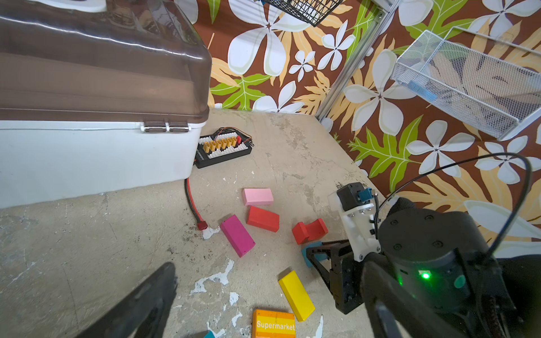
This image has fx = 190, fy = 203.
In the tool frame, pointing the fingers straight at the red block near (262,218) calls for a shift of 10 mm to the left and 149 mm down.
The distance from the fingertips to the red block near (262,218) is 258 mm.
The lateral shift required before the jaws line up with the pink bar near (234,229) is 56 mm to the left.
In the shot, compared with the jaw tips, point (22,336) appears lower.
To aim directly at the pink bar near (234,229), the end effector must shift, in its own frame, down.
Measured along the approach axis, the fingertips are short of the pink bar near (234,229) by 178 mm.
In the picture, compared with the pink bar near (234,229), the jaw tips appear lower.
